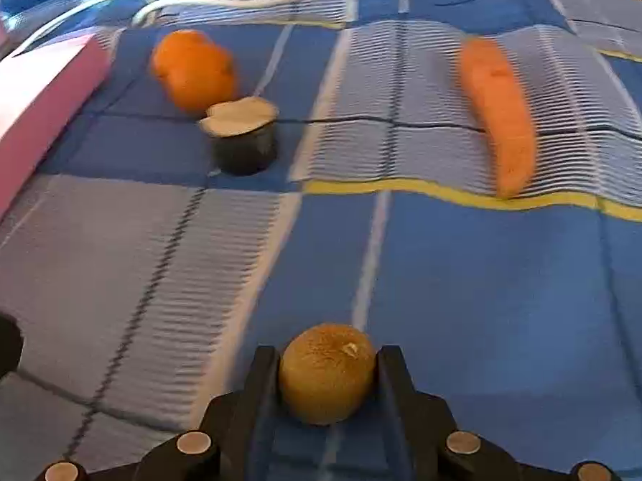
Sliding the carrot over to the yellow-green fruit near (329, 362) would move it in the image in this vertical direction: down.
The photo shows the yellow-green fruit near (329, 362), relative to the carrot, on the left.
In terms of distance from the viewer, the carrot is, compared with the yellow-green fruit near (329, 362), farther.
